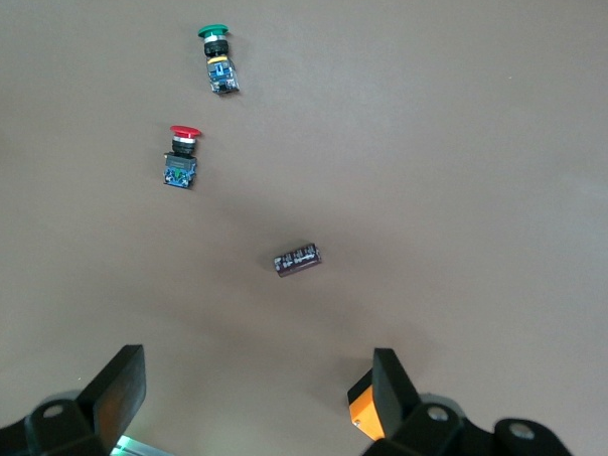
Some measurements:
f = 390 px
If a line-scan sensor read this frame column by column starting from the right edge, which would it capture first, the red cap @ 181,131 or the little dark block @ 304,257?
the little dark block
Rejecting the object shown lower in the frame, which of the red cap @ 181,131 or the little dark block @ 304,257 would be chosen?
the red cap
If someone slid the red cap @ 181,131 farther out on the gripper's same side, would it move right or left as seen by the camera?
left
